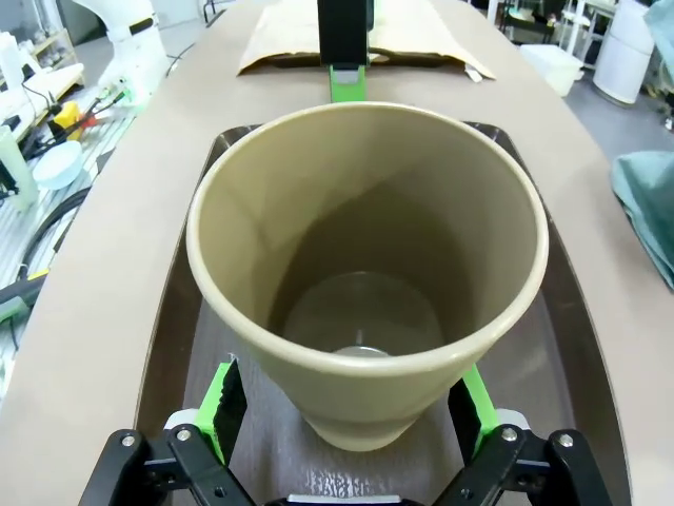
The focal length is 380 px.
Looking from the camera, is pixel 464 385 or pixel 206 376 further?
pixel 206 376

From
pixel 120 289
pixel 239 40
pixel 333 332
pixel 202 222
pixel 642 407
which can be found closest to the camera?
pixel 202 222

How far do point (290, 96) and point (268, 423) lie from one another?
374 millimetres

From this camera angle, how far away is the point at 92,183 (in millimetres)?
584

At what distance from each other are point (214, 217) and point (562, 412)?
0.752 feet

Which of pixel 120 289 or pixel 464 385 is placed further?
pixel 120 289

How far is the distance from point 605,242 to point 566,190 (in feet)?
0.224

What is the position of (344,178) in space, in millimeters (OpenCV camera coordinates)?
(1, -30, 136)

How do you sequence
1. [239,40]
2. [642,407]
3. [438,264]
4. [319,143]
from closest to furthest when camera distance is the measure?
[319,143] → [438,264] → [642,407] → [239,40]

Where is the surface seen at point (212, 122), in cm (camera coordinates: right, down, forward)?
(-15.2, -16.2, 41.0)

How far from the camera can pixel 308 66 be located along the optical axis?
1.599 ft

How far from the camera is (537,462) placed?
82 millimetres

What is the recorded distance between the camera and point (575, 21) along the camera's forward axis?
2.080m

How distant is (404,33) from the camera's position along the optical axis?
509 mm

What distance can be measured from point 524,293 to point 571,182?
0.330 m

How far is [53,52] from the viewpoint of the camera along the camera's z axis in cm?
213.4

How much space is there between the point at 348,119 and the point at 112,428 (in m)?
0.235

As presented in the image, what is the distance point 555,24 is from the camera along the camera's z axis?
2.191m

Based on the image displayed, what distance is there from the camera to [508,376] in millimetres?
220

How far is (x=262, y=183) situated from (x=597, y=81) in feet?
10.683

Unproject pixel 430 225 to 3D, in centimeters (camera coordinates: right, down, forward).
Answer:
(3.2, -1.4, 13.8)

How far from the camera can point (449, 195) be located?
0.125 meters

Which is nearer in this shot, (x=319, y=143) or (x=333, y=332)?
(x=319, y=143)
